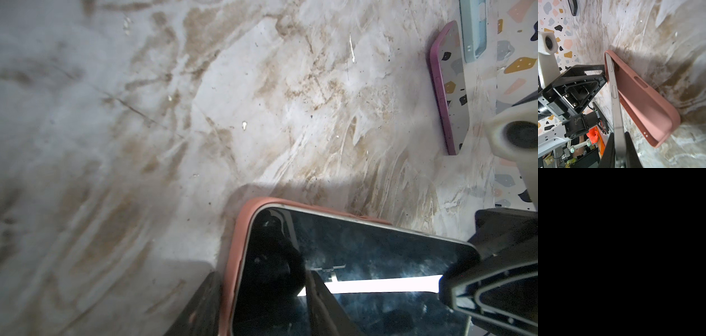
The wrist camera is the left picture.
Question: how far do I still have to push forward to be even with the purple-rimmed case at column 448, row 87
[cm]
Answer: Around 17.9 centimeters forward.

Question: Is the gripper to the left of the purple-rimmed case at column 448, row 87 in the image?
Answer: Yep.

